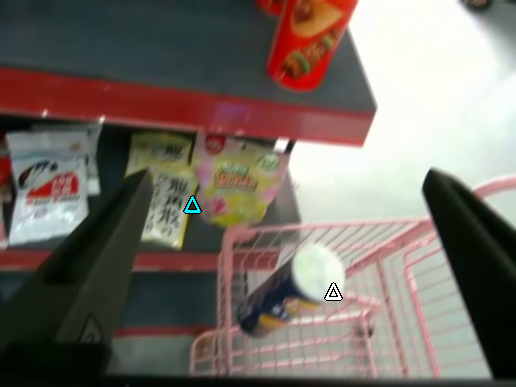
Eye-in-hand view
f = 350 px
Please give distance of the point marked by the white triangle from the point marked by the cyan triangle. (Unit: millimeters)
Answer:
410 mm
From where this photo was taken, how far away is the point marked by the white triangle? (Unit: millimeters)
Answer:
395 mm
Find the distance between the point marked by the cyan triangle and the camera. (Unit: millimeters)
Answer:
729 mm
